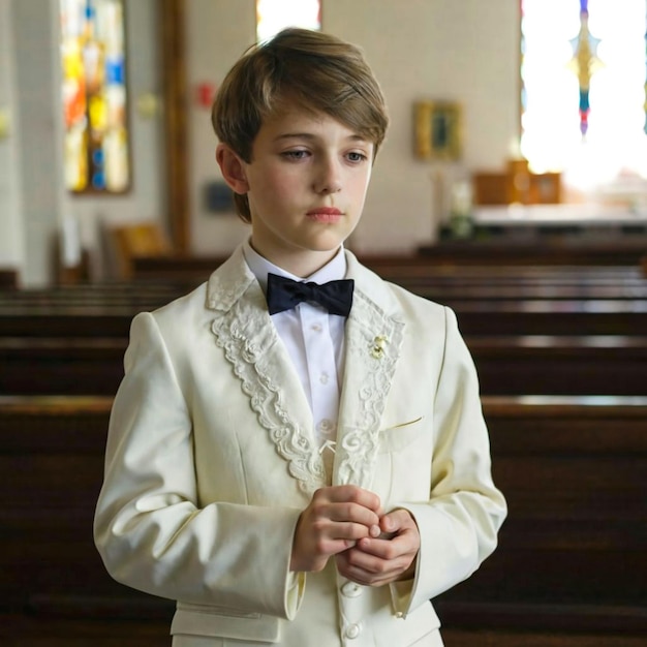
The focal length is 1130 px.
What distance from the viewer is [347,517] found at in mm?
1136

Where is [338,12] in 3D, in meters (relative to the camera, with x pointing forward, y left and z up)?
(12.52, -0.17, 3.45)

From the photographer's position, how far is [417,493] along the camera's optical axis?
1293 mm

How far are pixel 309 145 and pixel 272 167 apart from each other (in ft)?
0.16

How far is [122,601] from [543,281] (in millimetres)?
2684

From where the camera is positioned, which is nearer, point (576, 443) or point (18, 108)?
point (576, 443)

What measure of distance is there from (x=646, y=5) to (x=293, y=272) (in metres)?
12.3

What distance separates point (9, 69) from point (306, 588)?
24.0 ft

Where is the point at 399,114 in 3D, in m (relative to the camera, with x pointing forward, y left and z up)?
(12.47, -0.84, 2.32)

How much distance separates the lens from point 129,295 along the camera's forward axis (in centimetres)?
428

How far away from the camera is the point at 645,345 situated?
268cm

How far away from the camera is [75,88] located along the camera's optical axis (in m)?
10.1

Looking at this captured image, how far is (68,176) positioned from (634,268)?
5478 millimetres

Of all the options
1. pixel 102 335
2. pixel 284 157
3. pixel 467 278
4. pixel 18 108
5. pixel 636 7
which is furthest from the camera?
pixel 636 7

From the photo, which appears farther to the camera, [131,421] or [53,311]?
[53,311]

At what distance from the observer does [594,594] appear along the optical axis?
210 centimetres

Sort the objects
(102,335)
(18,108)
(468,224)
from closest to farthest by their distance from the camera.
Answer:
(102,335)
(18,108)
(468,224)

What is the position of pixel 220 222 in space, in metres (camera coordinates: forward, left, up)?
(12.40, 1.13, 1.11)

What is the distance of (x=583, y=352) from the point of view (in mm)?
2656

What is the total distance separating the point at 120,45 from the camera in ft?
35.9

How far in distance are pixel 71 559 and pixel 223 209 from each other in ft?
33.9

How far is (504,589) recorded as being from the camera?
2.12m

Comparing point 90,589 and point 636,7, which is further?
point 636,7
